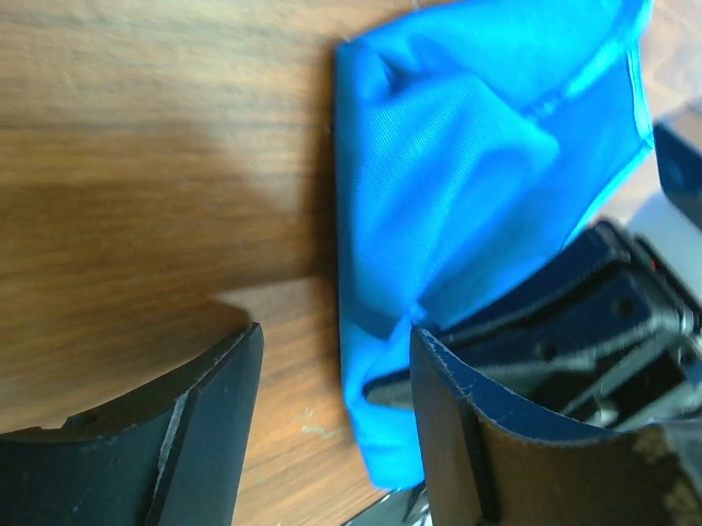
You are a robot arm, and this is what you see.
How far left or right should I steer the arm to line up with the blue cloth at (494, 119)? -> 5.8cm to the right.
